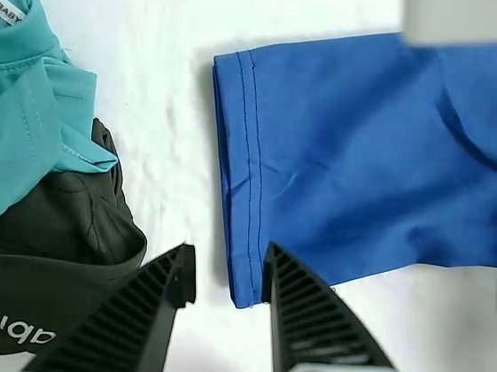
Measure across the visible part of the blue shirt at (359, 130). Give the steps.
True size ≈ 14.2 cm
Edge pixels: (352, 37), (371, 275)
Apparent size = √((371 − 352)² + (275 − 37)²) = 239 px
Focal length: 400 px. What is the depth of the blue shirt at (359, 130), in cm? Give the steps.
Distance from the camera = focal length × true size / apparent size = 400 × 14.2 / 239 = 23.8 cm
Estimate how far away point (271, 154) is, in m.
0.24
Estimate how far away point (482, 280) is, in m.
0.26
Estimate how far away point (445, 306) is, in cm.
26.6
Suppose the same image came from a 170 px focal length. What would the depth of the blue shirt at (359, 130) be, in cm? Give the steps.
Distance from the camera = focal length × true size / apparent size = 170 × 14.2 / 239 = 10.1 cm
